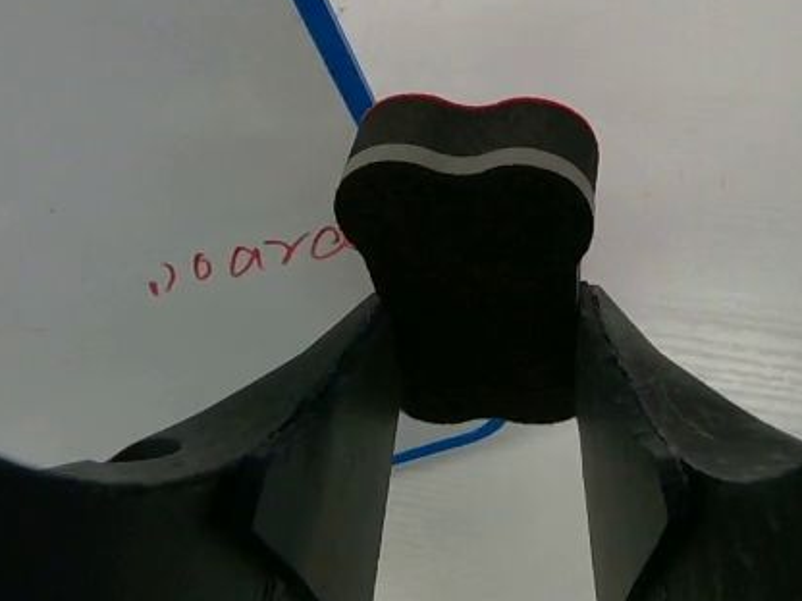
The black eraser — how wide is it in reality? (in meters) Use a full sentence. A grasp on the black eraser requires a jaw opening of about 0.035 metres.
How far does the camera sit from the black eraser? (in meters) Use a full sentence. The estimated depth of the black eraser from the camera is 0.117 metres.
